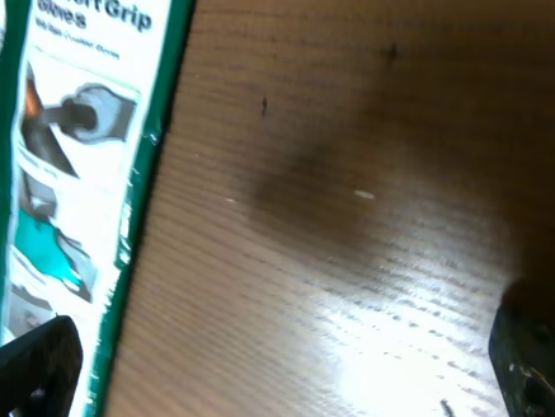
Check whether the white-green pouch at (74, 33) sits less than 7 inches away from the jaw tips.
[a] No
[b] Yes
[b]
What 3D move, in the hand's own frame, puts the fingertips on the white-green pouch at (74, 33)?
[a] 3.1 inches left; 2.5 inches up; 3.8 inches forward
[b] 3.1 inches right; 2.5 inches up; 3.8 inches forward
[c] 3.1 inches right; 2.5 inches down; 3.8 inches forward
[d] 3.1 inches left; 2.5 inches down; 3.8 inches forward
[a]
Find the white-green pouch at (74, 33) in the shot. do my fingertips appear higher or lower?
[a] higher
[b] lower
[b]
